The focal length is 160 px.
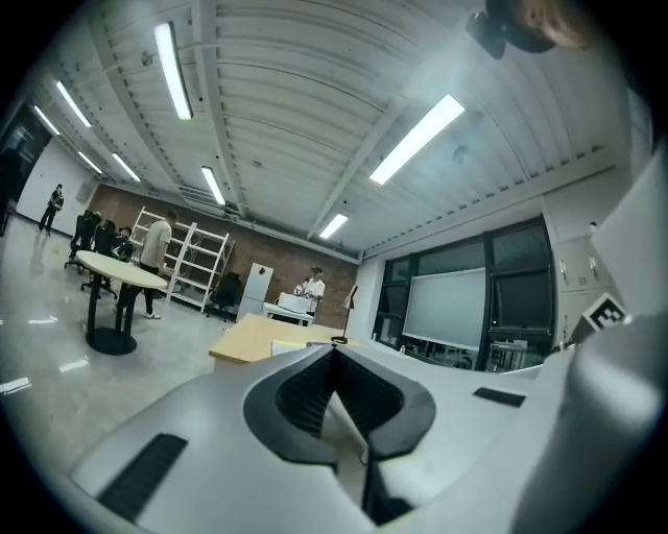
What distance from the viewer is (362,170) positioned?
1.963 metres

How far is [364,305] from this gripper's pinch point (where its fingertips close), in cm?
417.7

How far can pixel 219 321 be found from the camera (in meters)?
2.945

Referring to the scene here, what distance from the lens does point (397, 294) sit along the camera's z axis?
3.601 m

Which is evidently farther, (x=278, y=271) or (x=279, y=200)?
(x=278, y=271)

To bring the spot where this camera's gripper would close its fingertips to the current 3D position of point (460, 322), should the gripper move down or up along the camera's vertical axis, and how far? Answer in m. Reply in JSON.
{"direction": "down", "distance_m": 0.798}

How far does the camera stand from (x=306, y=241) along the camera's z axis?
4.331 meters

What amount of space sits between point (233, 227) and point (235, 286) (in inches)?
70.25

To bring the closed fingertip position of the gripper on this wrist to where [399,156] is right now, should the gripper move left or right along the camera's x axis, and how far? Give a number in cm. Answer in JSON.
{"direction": "right", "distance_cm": 64.9}

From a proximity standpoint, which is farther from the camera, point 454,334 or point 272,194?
point 272,194

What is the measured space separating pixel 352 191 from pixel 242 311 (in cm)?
342.1

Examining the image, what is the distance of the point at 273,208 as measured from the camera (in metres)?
3.532

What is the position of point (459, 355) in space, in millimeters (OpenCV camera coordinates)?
(1942, 1334, 1834)

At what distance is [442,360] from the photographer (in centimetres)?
207.1

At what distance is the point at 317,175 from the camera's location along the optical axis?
2266mm

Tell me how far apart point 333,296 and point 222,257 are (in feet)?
10.743

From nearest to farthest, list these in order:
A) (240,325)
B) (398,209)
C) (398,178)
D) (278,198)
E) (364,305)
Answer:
1. (240,325)
2. (398,178)
3. (398,209)
4. (278,198)
5. (364,305)

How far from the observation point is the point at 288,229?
15.153 ft

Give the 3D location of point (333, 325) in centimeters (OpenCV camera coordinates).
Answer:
(3.3, 175.3, 458.4)

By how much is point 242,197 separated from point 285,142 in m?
2.147

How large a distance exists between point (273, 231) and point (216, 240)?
63.03 inches

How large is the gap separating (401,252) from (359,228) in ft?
3.822

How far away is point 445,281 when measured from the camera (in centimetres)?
246.2

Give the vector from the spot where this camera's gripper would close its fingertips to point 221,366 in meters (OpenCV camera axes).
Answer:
(-0.425, 0.320, 0.355)

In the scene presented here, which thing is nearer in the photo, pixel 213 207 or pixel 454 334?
pixel 454 334

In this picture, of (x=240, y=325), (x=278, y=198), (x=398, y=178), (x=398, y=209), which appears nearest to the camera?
(x=240, y=325)

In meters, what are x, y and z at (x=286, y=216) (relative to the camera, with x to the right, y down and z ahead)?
(-1.172, -1.321, 3.838)
